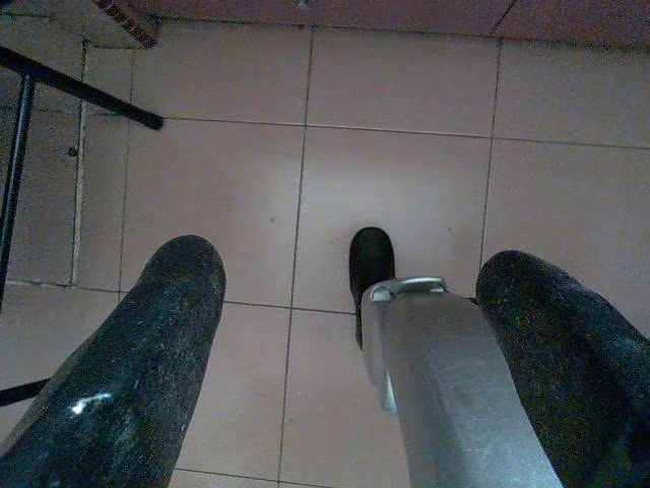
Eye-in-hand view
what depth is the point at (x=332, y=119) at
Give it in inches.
It's about 25.9 in away.

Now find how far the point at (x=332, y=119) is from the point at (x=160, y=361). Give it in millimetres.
It's about 633 mm.

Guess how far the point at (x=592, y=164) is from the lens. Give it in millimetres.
638 mm or so.

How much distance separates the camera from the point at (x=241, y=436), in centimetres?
Roughly 69.6 cm from the viewpoint.

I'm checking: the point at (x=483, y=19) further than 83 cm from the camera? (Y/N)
N.

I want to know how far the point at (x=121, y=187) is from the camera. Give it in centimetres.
68.2 cm or so.

